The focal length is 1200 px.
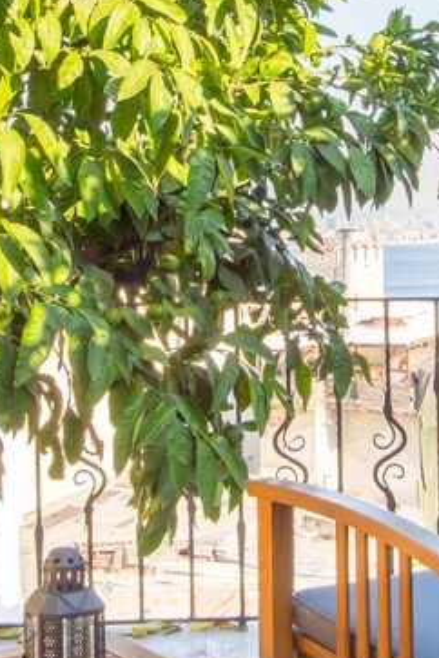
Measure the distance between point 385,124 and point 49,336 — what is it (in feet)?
3.09

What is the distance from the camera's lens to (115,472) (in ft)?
6.42

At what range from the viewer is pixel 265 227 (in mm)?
2390

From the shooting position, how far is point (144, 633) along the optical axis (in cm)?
361

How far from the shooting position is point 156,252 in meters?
2.28

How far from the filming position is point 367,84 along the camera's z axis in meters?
2.40

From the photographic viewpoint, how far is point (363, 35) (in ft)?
8.07

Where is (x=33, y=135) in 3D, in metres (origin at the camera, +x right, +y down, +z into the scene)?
(-0.27, -0.29, 1.77)

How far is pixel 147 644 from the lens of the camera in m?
3.51

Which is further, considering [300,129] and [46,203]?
[300,129]

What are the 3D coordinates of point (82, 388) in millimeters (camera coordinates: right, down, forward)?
(-210, 91, 1864)

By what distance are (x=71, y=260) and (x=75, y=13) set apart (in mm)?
389

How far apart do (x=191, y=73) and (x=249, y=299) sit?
72 cm

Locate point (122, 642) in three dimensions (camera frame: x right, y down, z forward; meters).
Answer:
(-0.17, 0.55, 2.17)

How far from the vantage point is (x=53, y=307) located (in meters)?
1.76

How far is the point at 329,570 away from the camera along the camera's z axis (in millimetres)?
7509

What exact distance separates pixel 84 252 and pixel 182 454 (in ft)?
1.88

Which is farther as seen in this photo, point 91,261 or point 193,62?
point 91,261

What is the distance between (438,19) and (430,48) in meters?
0.08

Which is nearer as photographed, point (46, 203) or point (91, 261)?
point (46, 203)

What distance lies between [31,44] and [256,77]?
622 mm
